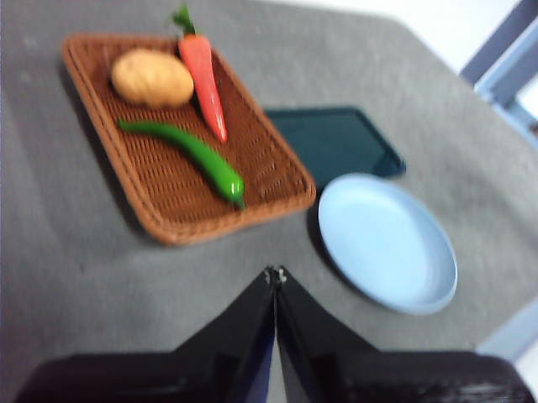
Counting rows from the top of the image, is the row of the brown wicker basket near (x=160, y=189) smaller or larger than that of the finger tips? The row number is smaller for the brown wicker basket near (x=160, y=189).
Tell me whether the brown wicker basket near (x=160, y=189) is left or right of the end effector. Going by the photo, left.
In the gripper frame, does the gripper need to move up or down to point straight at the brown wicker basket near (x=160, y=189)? Move down.
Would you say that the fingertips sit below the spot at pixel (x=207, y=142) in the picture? Yep.
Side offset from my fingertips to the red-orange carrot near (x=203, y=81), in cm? 8.9 centimeters to the left, roughly.
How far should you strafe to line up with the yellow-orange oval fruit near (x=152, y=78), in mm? That's 138 millimeters to the left.
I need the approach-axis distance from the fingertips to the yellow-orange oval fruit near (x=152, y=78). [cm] Approximately 33.8 centimeters.
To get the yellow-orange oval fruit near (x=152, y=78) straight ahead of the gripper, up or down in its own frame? The gripper should go up.
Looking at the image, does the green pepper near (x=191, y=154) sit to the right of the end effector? nope
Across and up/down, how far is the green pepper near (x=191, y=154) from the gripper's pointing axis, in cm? The gripper should go 9.4 centimeters to the left and 2.7 centimeters down.
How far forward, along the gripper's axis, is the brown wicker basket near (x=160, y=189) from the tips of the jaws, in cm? Roughly 26.9 centimeters.
